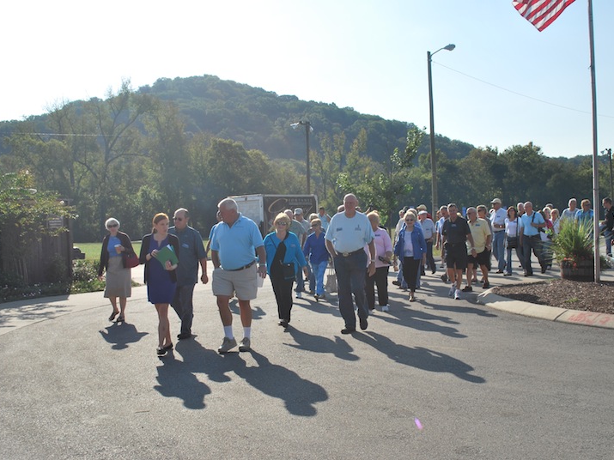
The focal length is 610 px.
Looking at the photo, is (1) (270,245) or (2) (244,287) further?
(1) (270,245)

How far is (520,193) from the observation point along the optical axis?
73655 millimetres

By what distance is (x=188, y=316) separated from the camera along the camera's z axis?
29.5 feet

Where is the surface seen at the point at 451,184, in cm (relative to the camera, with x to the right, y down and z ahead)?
(1836, -584, 7778)

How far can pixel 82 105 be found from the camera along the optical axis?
7030 cm

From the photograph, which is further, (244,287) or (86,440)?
(244,287)

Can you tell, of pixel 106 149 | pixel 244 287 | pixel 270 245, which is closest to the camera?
pixel 244 287

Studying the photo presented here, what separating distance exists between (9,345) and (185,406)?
14.7 ft

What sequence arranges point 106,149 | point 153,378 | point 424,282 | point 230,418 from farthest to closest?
point 106,149
point 424,282
point 153,378
point 230,418

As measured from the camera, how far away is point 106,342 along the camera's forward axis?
28.7 feet

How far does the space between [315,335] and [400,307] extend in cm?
294

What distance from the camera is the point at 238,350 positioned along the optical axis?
7.91m

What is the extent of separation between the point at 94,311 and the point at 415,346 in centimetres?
707

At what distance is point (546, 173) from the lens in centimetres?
7342

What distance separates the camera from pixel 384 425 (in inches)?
188

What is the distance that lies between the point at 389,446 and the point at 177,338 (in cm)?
521

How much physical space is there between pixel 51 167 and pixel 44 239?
5713 centimetres

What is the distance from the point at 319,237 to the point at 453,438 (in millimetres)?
8276

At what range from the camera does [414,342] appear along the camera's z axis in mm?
7971

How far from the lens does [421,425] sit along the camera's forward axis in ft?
15.6

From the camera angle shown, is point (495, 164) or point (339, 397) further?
point (495, 164)

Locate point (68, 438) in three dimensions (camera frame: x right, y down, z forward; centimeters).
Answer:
(-184, 161, 475)

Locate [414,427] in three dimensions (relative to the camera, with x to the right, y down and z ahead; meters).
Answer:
(0.82, 1.52, 4.70)
